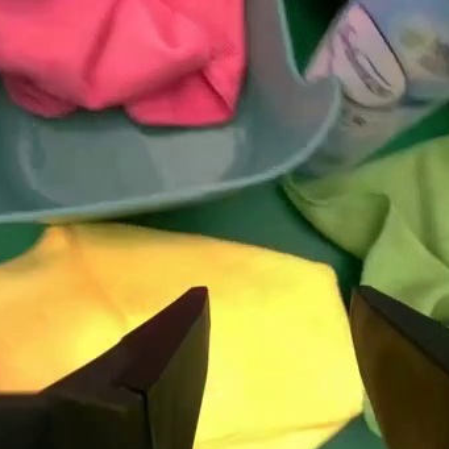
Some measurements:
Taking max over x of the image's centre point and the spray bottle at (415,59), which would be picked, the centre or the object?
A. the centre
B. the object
B

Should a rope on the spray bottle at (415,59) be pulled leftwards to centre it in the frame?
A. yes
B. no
A

